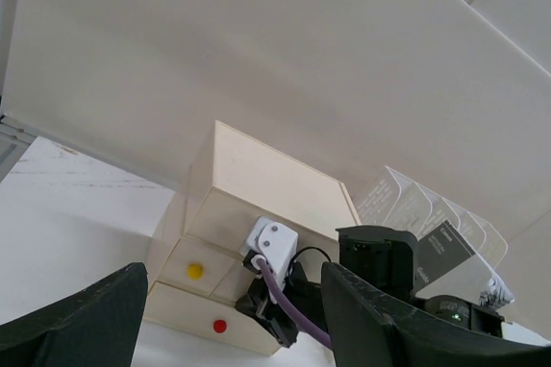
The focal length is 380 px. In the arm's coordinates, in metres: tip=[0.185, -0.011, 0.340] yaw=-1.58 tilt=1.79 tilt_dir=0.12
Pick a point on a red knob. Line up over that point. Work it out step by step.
Red knob: pixel (220, 325)
Where the gripper would land: below the image
Offset right in the image ≈ 0.132 m
Offset up in the image ≈ 0.237 m
Image right, in the arm's axes = (cos(yaw), sin(yaw)) = (cos(-1.58), sin(-1.58)) = (-0.009, -1.000)
Image up, in the arm's axes = (-sin(yaw), cos(yaw)) = (1.000, -0.009)
Move = offset right · image right + offset up · image up = 0.132 · (-0.009, -1.000) + 0.237 · (1.000, -0.009) = (0.236, -0.134) m
New position = tip + move = (0.185, -0.011) + (0.236, -0.134) = (0.421, -0.145) m
Length of the move = √(0.236² + (-0.134)²) = 0.271 m
Lined up before moving (within 0.02 m)? 0.271 ≥ 0.02, so no
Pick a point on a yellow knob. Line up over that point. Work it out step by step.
Yellow knob: pixel (195, 269)
Where the gripper would land: below the image
Offset right in the image ≈ 0.055 m
Offset up in the image ≈ 0.232 m
Image right, in the arm's axes = (cos(yaw), sin(yaw)) = (cos(-1.58), sin(-1.58)) = (-0.009, -1.000)
Image up, in the arm's axes = (-sin(yaw), cos(yaw)) = (1.000, -0.009)
Move = offset right · image right + offset up · image up = 0.055 · (-0.009, -1.000) + 0.232 · (1.000, -0.009) = (0.232, -0.057) m
New position = tip + move = (0.185, -0.011) + (0.232, -0.057) = (0.417, -0.068) m
Length of the move = √(0.232² + (-0.057)²) = 0.239 m
Lined up before moving (within 0.02 m)? 0.239 ≥ 0.02, so no
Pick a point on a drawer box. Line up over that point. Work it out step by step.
Drawer box: pixel (178, 309)
Where the gripper would land: below the image
Offset right in the image ≈ 0.067 m
Offset up in the image ≈ 0.237 m
Image right, in the arm's axes = (cos(yaw), sin(yaw)) = (cos(-1.58), sin(-1.58)) = (-0.009, -1.000)
Image up, in the arm's axes = (-sin(yaw), cos(yaw)) = (1.000, -0.009)
Move = offset right · image right + offset up · image up = 0.067 · (-0.009, -1.000) + 0.237 · (1.000, -0.009) = (0.236, -0.069) m
New position = tip + move = (0.185, -0.011) + (0.236, -0.069) = (0.421, -0.080) m
Length of the move = √(0.236² + (-0.069)²) = 0.246 m
Lined up before moving (within 0.02 m)? 0.246 ≥ 0.02, so no
